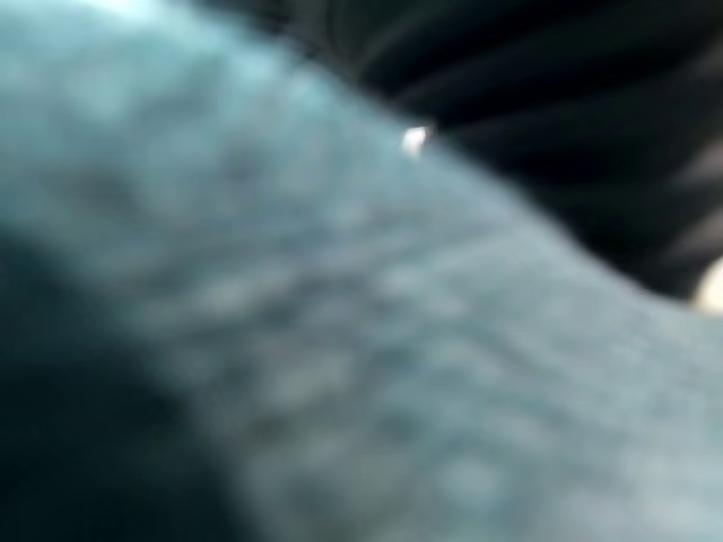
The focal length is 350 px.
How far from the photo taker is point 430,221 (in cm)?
3.7

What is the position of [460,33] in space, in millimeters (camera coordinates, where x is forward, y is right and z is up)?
(91, 24, 67)

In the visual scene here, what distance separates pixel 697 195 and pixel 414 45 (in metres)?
0.079

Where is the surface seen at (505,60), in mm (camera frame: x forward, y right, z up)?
(85, 33, 56)

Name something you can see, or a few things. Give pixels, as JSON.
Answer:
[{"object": "cushion", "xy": [340, 340]}]

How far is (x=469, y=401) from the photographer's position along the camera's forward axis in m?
0.033

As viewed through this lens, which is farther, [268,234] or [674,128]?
[674,128]

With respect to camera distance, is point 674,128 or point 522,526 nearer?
point 522,526

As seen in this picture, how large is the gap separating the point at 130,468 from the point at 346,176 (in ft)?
0.096

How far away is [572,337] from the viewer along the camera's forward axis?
0.035 meters

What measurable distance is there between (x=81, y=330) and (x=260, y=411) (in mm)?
13

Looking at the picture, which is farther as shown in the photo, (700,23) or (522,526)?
(700,23)

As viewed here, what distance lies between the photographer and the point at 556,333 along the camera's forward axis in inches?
1.37

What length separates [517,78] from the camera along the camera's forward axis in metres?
0.084

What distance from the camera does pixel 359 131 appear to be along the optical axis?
40 mm

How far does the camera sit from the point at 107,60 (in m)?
0.030

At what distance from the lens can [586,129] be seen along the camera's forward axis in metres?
0.081
